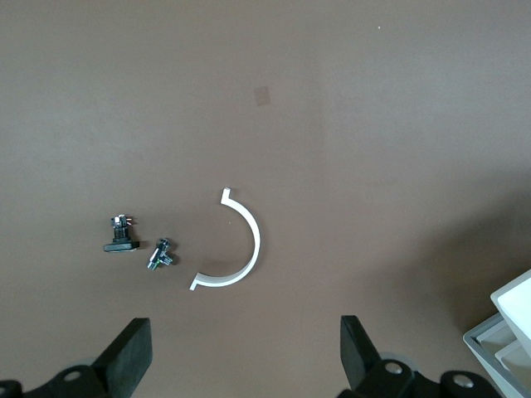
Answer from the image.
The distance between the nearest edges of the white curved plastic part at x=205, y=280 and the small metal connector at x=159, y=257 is 5 cm.
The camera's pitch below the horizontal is 81°.
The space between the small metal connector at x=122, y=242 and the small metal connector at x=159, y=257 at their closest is 3 cm.
